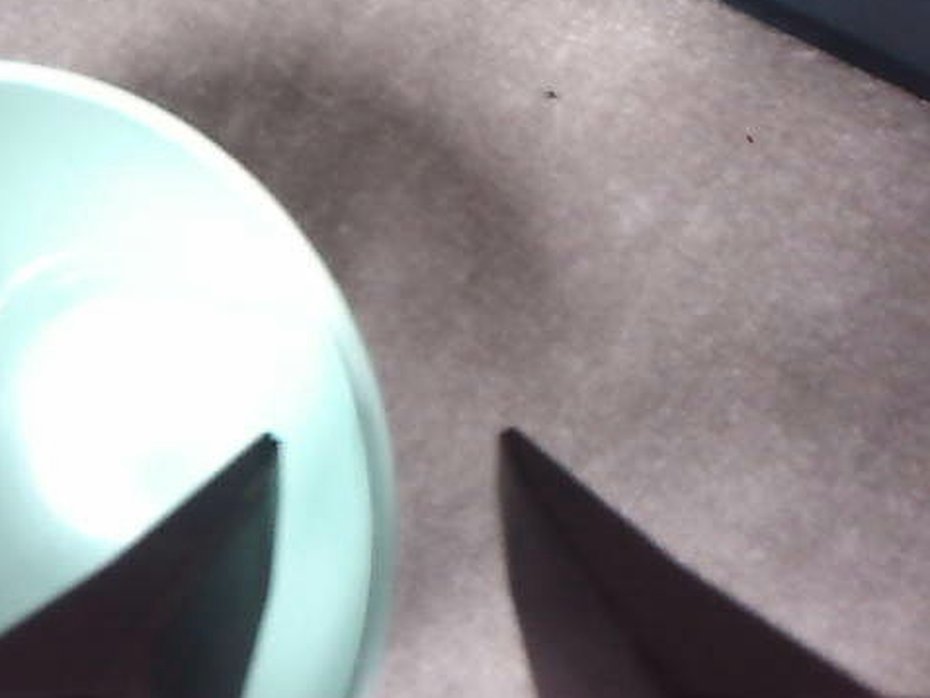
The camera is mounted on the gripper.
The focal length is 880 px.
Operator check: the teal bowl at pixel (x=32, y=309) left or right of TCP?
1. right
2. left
2. left
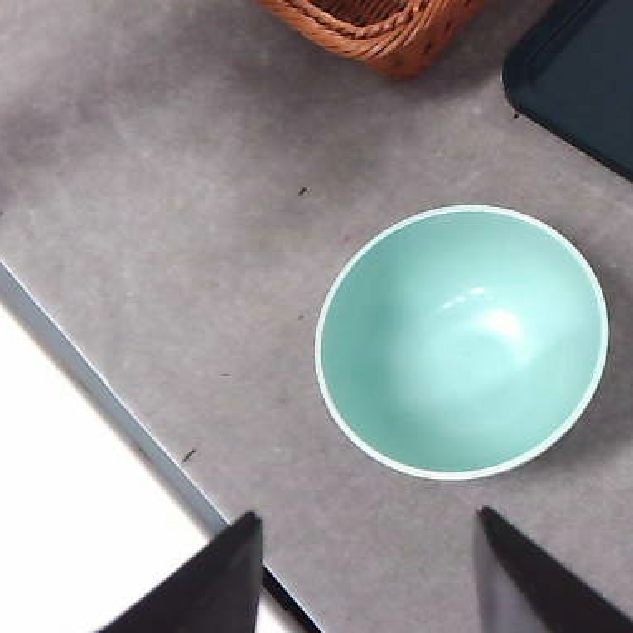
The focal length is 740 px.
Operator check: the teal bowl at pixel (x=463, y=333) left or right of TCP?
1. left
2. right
2. right
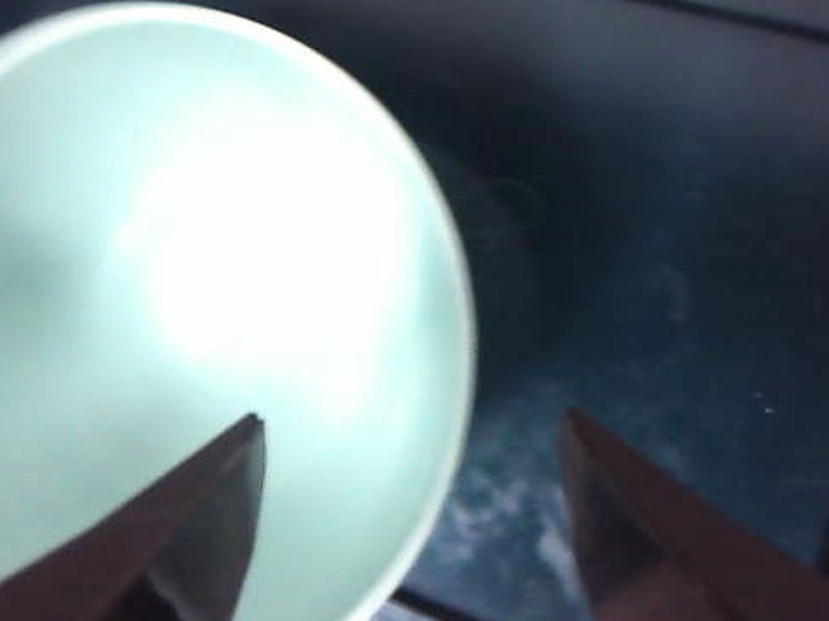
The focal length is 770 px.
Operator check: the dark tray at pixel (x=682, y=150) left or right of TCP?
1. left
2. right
2. right
